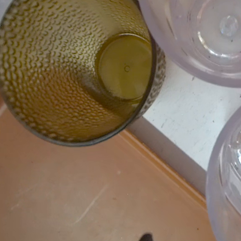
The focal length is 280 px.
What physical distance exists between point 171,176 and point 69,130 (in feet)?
0.276

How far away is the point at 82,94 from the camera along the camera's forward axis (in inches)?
7.60

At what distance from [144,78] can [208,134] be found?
0.058m

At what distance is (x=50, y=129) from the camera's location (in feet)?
0.479

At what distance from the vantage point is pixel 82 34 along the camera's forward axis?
18.7 centimetres

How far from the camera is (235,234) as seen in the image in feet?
0.383

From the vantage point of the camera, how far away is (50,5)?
0.152 m

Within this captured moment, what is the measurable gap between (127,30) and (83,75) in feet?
0.134

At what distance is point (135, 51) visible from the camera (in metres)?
0.201

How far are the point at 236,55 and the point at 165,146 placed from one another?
7.8 centimetres

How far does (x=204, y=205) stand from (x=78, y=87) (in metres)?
0.113

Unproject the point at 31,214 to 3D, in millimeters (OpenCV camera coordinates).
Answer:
(-58, 61, 236)

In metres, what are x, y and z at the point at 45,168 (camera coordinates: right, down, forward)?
(-0.049, 0.031, 0.230)

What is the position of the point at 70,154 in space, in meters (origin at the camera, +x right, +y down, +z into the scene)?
(-0.032, 0.021, 0.223)

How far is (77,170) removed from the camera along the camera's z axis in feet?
0.730

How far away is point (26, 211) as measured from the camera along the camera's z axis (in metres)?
0.237

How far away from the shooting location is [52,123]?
0.498 ft
